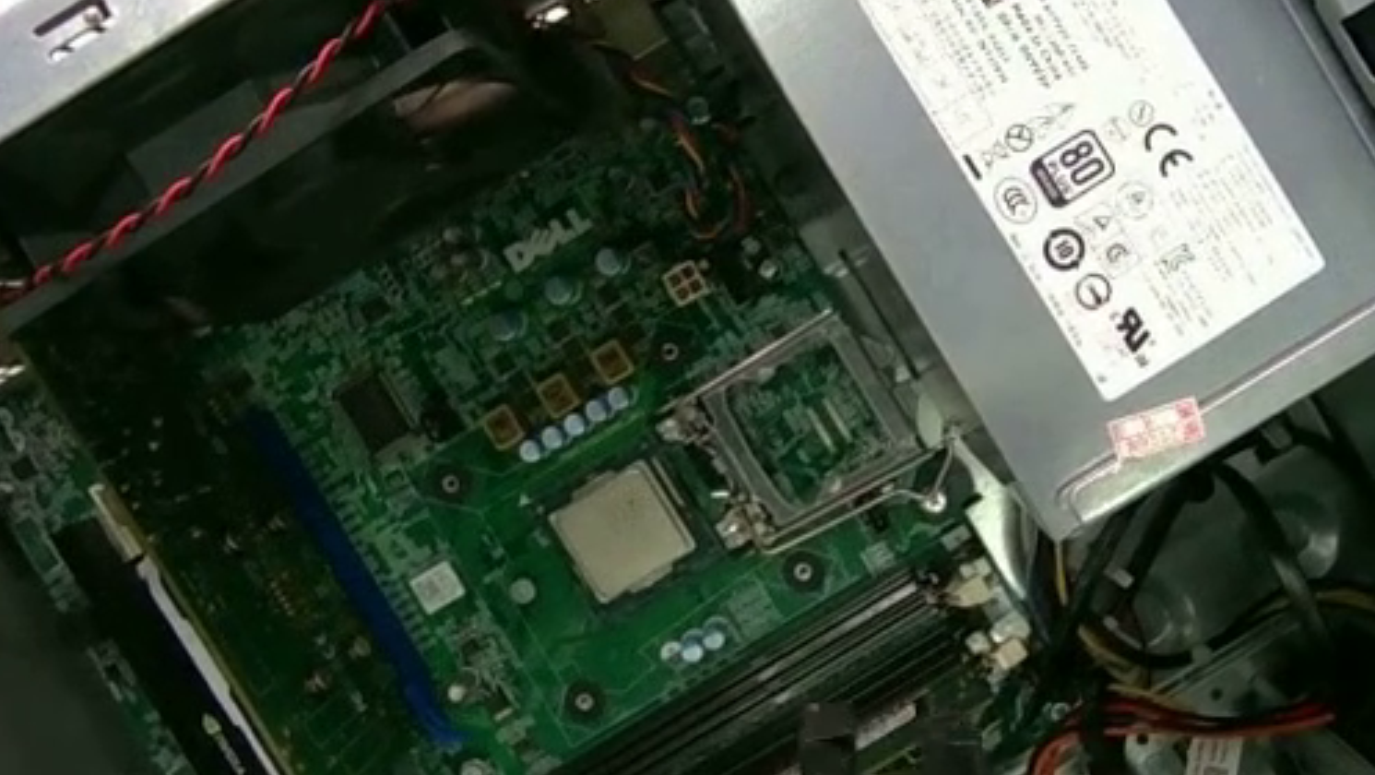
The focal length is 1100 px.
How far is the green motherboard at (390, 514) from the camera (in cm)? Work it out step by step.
Actual size ≈ 24.2 cm
Endpoints: (113, 690), (805, 252)
Size in pixels = √((805 − 113)² + (690 − 252)²) = 819 px
Depth = focal length × actual size ÷ size in pixels = 1100 × 24.2 ÷ 819 = 32.5 cm
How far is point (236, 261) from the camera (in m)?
0.222
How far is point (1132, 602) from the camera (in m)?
0.327
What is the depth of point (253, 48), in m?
0.179
